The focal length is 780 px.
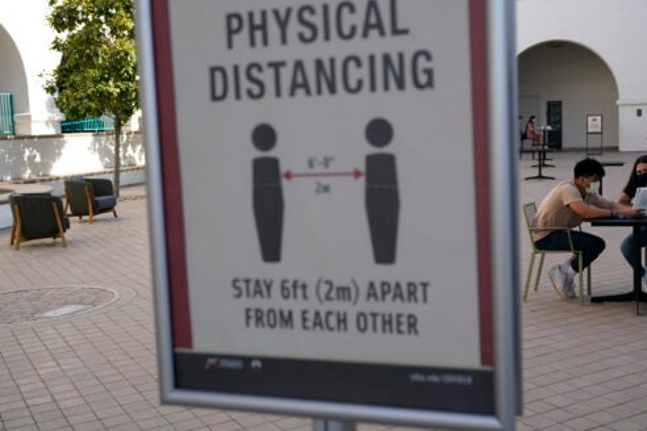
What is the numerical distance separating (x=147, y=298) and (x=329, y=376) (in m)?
6.63

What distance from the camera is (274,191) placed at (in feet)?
5.21

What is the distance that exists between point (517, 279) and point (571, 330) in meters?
5.04

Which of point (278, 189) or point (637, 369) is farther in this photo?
point (637, 369)

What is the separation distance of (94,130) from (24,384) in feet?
51.2

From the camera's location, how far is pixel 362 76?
149cm

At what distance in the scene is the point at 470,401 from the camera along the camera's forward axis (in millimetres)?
1479

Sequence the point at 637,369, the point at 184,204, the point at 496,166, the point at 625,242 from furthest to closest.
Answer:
the point at 625,242
the point at 637,369
the point at 184,204
the point at 496,166

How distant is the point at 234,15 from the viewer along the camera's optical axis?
1561 mm

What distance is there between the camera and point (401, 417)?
1511 millimetres

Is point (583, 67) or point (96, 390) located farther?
point (583, 67)

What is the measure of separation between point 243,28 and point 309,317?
600mm

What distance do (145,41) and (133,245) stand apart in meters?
10.3

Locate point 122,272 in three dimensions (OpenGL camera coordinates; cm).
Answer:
(-241, -69, -955)

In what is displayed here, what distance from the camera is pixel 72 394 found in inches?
207

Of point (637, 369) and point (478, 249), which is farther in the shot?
point (637, 369)

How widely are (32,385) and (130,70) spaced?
478 inches

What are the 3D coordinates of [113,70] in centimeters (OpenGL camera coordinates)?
(-440, 306, -1653)

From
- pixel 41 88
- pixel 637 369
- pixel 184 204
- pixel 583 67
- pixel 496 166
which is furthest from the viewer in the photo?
pixel 583 67

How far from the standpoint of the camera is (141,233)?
42.0ft

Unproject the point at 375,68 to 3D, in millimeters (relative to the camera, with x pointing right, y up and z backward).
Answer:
(99, 280, -1470)

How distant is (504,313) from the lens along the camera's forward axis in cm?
142

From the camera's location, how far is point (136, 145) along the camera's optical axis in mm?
22251
